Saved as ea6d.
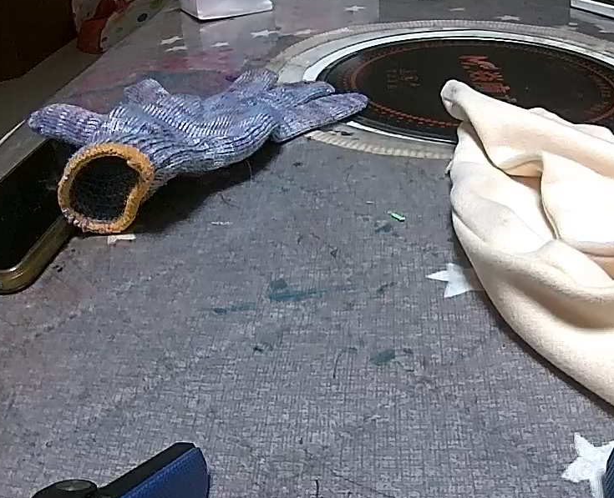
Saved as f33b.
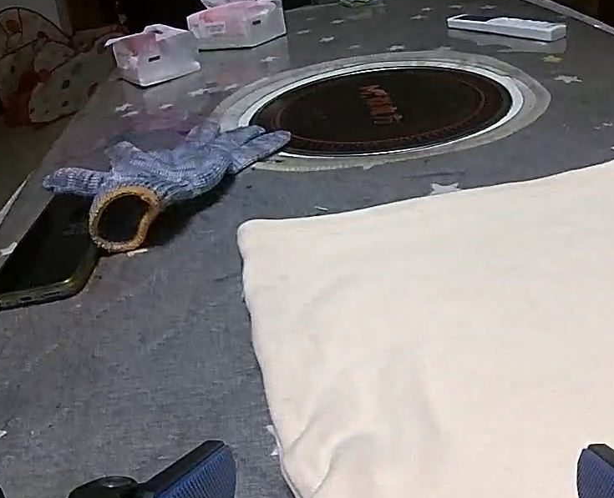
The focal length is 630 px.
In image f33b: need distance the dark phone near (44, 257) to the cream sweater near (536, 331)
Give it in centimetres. 30.9 cm
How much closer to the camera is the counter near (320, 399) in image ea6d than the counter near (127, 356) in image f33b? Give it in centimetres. 12.1 cm
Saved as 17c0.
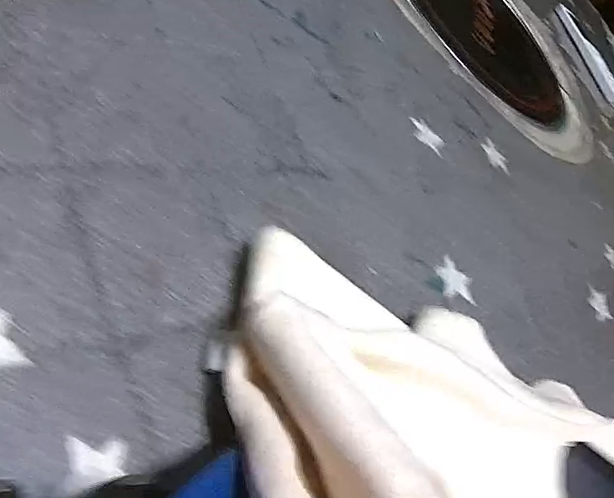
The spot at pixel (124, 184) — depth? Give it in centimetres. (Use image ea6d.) 27.0 cm
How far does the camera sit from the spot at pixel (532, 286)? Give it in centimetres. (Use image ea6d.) 17.5 cm
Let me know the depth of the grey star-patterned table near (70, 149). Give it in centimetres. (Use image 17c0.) 18.2 cm
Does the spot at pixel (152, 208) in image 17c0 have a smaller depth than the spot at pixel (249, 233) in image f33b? yes
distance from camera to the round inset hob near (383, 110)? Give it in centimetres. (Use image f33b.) 54.6 cm
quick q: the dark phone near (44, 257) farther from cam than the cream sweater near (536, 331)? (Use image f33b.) yes
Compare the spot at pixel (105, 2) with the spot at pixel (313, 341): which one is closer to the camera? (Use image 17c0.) the spot at pixel (313, 341)
